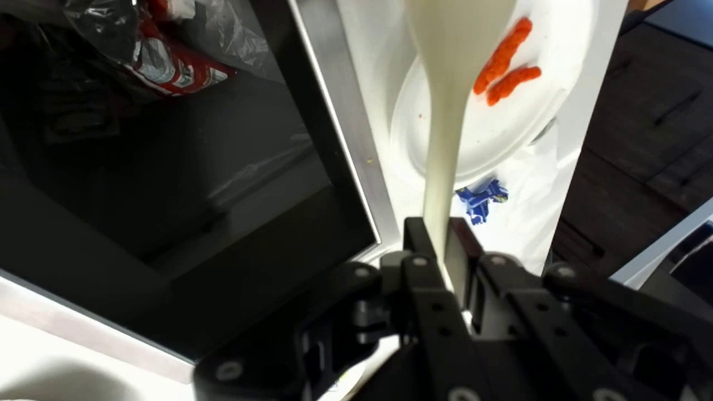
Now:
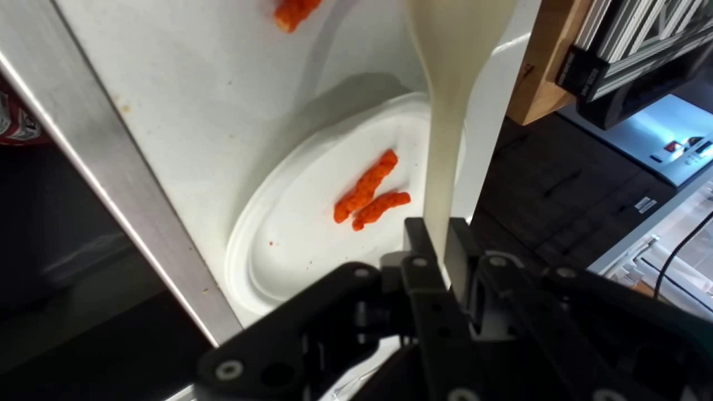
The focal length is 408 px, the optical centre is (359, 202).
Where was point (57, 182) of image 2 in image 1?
[207, 125]
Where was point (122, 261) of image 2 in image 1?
[265, 188]
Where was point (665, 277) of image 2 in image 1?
out of view
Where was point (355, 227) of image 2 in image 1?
[490, 102]
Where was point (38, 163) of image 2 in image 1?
[190, 111]
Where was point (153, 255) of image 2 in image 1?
[338, 118]
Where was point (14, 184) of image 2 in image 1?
[175, 130]
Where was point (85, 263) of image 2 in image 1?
[237, 189]
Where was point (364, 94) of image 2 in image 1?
out of view
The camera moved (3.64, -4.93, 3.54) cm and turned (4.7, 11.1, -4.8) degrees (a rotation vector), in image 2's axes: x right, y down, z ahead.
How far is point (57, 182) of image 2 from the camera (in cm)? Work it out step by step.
Match in image 1: (207, 125)
Lens distortion: small
Without the rotation = (207, 125) rotated by (-4.7, -11.1, 4.8) degrees = (118, 137)
Disparity in x = 118 - 57 = 61 px
Pixels from centre = 118 - 359 = -241 px
Depth = (focal length * move right - pixels from centre * move ahead) / disparity = (408 * 3.64 - (-241) * 3.54) / 61 = (1485.12 - (-853.14)) / 61 = 2338.26 / 61 = 38.3 cm
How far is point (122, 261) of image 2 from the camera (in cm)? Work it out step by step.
Match in image 1: (265, 188)
Lens distortion: small
Without the rotation = (265, 188) rotated by (-4.7, -11.1, 4.8) degrees = (177, 210)
Disparity in x = 177 - 122 = 55 px
Pixels from centre = 177 - 359 = -182 px
Depth = (focal length * move right - pixels from centre * move ahead) / disparity = (408 * 3.64 - (-182) * 3.54) / 55 = (1485.12 - (-644.28)) / 55 = 2129.4 / 55 = 38.7 cm
